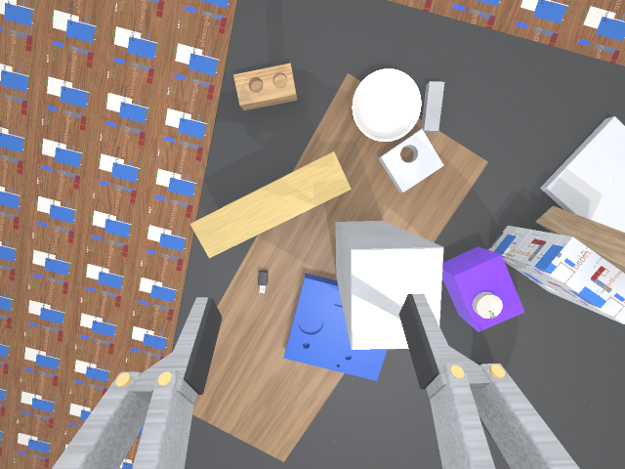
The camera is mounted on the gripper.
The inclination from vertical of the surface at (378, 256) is 90 degrees.
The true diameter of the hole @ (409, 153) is 2.4 centimetres.
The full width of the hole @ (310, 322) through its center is 3.8 centimetres.
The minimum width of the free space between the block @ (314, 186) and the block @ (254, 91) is 9.4 centimetres.
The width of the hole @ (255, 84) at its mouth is 1.9 centimetres.
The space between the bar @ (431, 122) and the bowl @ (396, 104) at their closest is 1.4 centimetres.
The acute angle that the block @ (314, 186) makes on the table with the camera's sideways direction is 26 degrees.
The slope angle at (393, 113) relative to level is 0 degrees.
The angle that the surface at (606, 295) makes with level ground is 0 degrees.
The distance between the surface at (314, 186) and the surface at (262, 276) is 17.4 centimetres.
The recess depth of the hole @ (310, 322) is 0.4 centimetres.
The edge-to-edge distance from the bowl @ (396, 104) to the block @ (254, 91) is 7.3 centimetres.
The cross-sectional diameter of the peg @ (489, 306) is 3.3 centimetres.
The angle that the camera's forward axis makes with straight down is 9 degrees.
